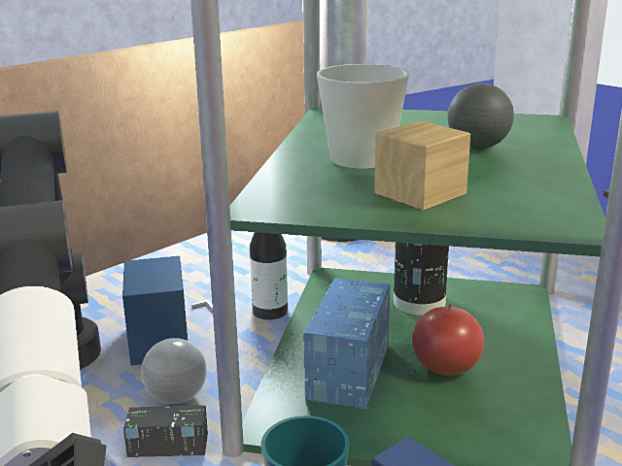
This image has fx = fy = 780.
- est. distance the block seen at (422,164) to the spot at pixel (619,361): 39 cm
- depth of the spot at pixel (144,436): 72 cm
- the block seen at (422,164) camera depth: 64 cm
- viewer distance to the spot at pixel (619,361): 87 cm
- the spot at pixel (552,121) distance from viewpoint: 90 cm
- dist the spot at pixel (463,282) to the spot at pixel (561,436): 32 cm
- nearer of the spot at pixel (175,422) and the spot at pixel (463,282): the spot at pixel (175,422)
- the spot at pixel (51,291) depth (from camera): 54 cm
